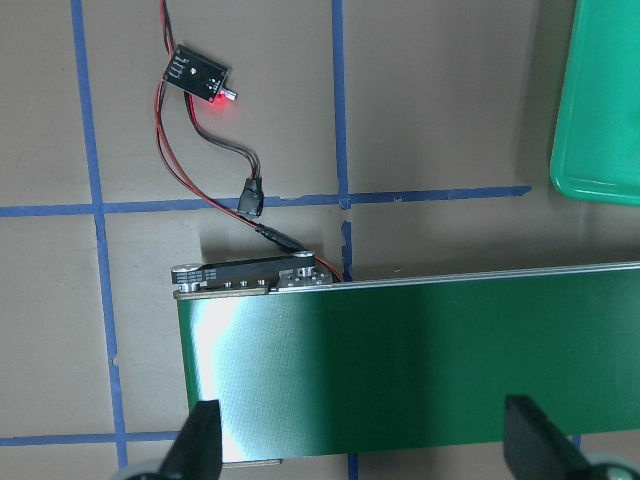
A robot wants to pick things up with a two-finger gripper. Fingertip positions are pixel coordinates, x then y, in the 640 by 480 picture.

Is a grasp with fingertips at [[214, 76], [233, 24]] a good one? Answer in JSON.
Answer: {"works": false, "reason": "finger_hits_object"}

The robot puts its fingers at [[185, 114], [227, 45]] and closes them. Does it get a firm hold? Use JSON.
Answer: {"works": true}

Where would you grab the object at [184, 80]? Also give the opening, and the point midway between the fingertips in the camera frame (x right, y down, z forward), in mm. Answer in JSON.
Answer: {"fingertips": [[192, 108], [217, 50]], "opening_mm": 57, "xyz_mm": [-109, -151, 431]}

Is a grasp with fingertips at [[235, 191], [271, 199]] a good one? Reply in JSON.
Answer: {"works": true}

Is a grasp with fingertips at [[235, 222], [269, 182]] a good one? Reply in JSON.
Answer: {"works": false, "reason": "slips"}

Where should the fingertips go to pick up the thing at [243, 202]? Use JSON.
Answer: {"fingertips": [[231, 192], [275, 203]]}

